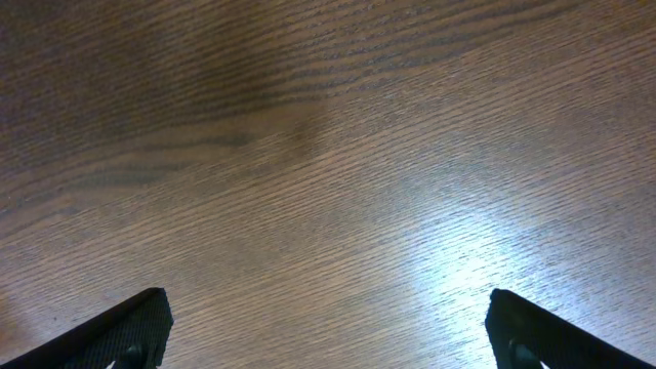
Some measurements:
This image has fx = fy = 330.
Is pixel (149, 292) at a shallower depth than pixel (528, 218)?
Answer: yes
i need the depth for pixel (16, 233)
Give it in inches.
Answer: 6.8 in
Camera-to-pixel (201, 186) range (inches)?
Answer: 6.7 in
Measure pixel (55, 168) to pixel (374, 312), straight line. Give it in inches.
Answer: 7.3 in
